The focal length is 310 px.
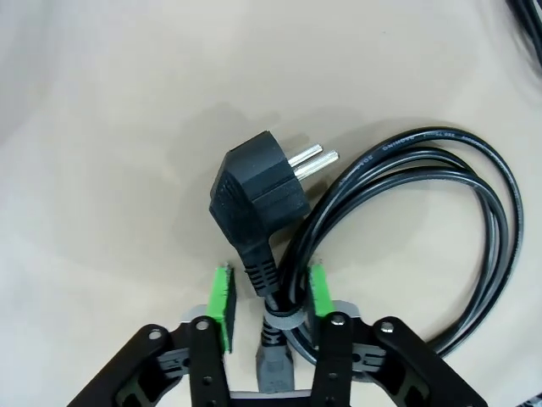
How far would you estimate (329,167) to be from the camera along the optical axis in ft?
0.455

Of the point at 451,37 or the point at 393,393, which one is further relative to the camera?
the point at 451,37

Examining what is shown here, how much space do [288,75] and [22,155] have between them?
0.473 ft

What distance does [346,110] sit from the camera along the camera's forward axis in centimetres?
13.1

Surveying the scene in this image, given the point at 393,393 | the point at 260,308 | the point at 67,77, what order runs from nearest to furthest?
the point at 393,393 → the point at 67,77 → the point at 260,308

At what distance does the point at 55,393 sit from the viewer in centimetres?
18.7

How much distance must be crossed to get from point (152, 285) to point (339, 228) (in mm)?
102

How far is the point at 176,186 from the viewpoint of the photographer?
137mm

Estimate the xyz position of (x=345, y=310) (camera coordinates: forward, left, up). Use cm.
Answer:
(11.5, -3.0, -4.0)

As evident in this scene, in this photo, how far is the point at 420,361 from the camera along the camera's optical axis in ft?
0.267

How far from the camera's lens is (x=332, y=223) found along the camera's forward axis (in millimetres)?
138

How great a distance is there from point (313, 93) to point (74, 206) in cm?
13.0

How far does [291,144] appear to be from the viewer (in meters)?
0.135

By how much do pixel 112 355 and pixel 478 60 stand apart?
0.283 metres

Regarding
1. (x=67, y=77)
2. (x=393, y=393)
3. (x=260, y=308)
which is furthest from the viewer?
(x=260, y=308)

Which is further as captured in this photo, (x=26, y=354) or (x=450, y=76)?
(x=26, y=354)

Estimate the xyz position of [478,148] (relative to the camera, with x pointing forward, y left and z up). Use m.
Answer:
(0.137, -0.111, 0.032)

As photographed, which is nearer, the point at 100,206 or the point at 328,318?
the point at 328,318

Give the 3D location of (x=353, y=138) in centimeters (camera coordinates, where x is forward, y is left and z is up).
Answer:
(13.5, -3.8, 3.2)

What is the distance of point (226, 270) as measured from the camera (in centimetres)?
14.4

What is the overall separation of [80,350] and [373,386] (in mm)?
212

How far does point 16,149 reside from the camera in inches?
4.88

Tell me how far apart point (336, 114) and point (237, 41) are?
54mm
